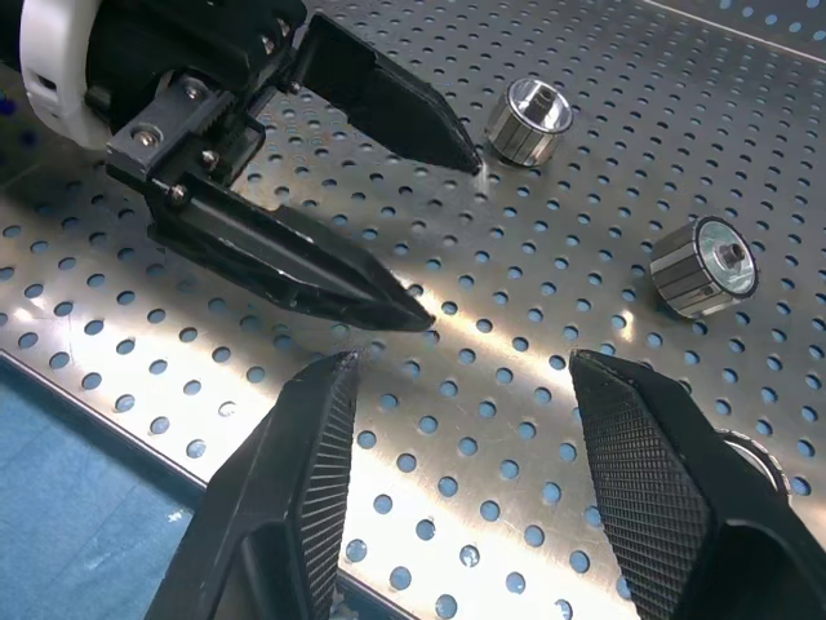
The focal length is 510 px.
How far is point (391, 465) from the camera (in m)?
0.180
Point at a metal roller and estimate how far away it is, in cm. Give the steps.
Location: (704, 268)
Opposite edges: (659, 290), (748, 245)
Apparent size = sqrt((748 - 659)**2 + (290 - 245)**2) = 100 px
Actual size ~ 4.4 cm
Distance = focal length * actual size / apparent size = 510 * 4.4 / 100 = 22.4 cm
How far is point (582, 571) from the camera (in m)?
0.170
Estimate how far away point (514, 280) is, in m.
0.231
